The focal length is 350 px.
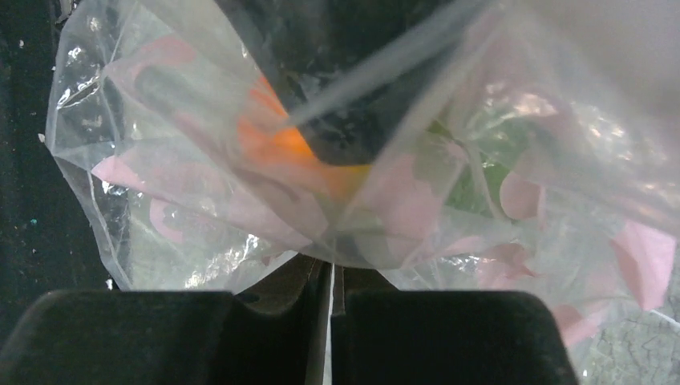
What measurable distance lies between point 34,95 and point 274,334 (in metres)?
0.186

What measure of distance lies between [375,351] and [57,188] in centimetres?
19.9

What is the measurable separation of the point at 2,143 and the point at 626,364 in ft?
1.121

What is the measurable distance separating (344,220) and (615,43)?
0.477 feet

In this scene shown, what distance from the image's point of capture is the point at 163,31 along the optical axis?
0.152 meters

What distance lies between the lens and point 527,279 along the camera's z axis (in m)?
0.176

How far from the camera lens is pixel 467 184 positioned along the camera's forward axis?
0.543ft

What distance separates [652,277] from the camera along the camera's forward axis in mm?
178

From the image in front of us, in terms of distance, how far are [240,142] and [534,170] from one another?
0.455 ft

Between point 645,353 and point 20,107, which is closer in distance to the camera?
point 20,107

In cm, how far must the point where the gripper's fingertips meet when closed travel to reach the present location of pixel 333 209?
1.4

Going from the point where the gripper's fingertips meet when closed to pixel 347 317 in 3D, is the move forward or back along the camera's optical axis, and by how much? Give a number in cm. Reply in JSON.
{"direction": "back", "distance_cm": 11.7}

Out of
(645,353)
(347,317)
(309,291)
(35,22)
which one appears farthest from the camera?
(645,353)

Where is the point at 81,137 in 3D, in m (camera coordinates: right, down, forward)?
(-0.124, -0.025, 0.162)

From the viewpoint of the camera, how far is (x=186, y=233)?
6.77 inches

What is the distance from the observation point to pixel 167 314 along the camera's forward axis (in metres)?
0.032

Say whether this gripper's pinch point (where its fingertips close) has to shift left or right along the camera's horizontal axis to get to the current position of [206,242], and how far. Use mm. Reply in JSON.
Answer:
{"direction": "left", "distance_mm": 64}

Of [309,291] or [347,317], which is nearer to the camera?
[347,317]

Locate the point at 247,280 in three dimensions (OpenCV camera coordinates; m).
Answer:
(-0.049, 0.045, 0.173)

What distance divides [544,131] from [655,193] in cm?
6.4

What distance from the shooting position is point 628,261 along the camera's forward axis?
0.578 ft

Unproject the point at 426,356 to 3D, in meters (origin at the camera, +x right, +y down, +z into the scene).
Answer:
(0.007, 0.014, 0.030)

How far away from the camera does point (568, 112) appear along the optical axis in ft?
0.532

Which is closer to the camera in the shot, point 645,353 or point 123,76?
point 123,76

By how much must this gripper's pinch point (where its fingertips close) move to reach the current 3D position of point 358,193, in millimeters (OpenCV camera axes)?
(11, -17, 11)

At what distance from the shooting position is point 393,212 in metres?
0.165

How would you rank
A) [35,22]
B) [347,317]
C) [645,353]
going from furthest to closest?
[645,353], [35,22], [347,317]
